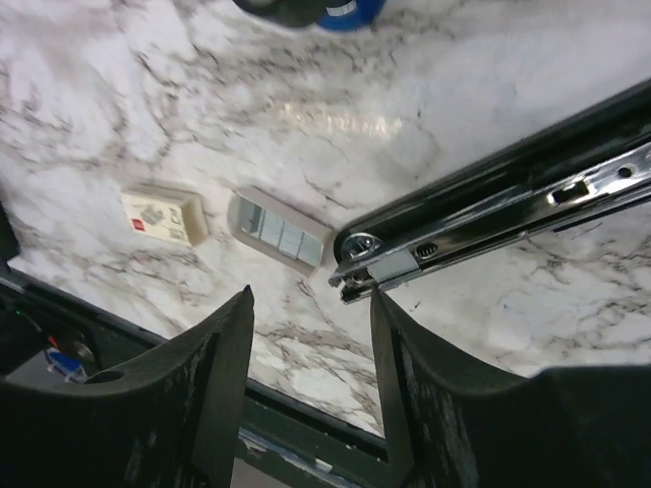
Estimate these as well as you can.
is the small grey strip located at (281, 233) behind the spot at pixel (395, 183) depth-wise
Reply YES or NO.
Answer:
YES.
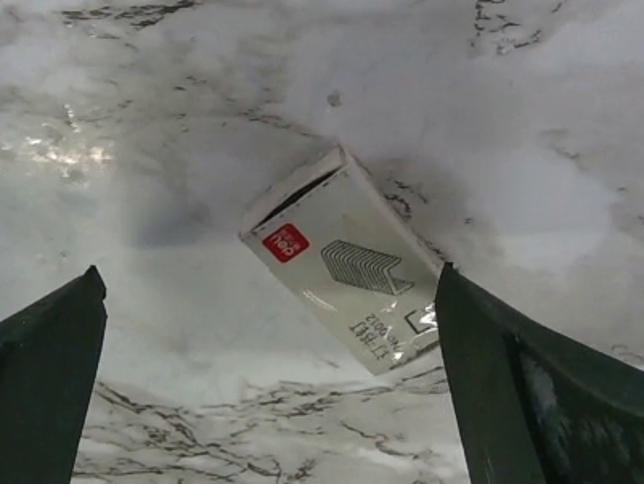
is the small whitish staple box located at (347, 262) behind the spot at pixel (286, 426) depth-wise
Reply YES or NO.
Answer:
NO.
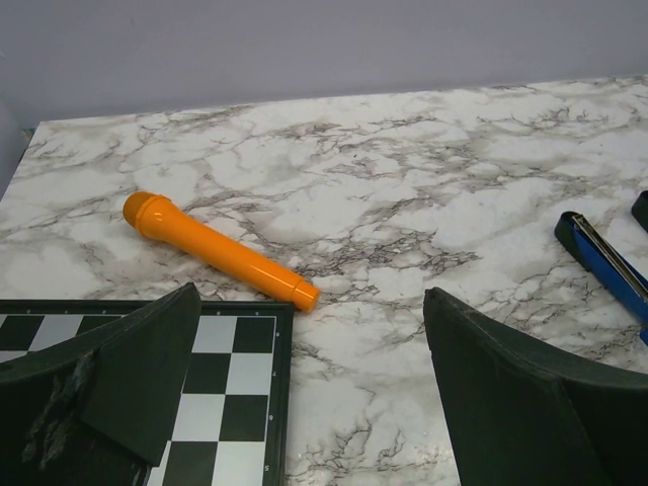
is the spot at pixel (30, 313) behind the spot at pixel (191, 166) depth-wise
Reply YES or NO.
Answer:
NO.
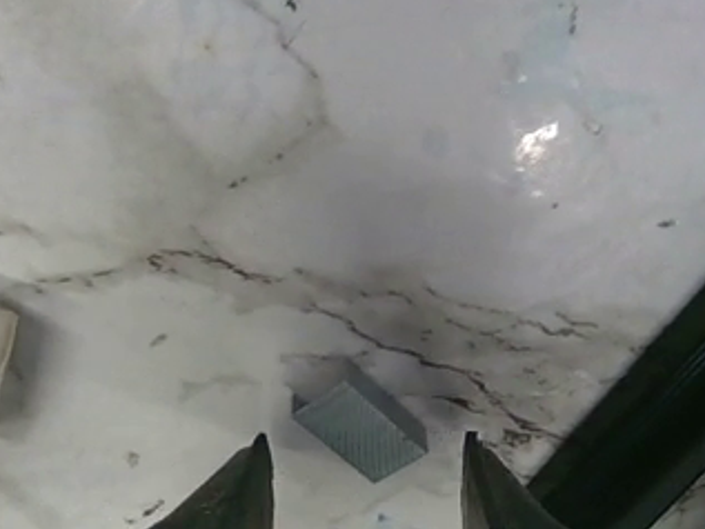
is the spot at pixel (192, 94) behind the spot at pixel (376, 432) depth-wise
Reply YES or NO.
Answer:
NO.
